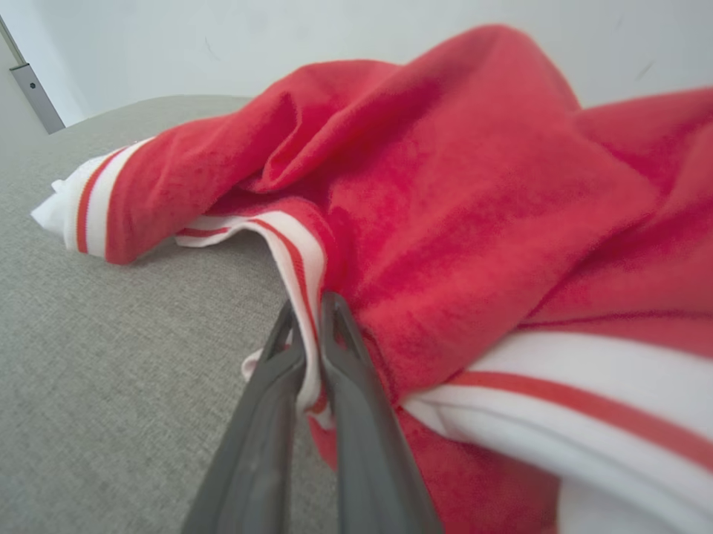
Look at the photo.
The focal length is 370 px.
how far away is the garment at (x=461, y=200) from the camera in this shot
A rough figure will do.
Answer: 10 cm, roughly.
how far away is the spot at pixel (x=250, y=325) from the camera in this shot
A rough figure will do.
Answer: 12 cm, roughly.
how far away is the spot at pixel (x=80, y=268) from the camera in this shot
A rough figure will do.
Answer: 16 cm, roughly.
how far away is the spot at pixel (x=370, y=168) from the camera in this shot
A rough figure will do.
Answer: 12 cm, roughly.
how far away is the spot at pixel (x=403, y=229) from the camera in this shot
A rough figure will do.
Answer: 11 cm, roughly.
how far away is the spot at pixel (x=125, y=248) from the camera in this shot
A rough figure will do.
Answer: 14 cm, roughly.
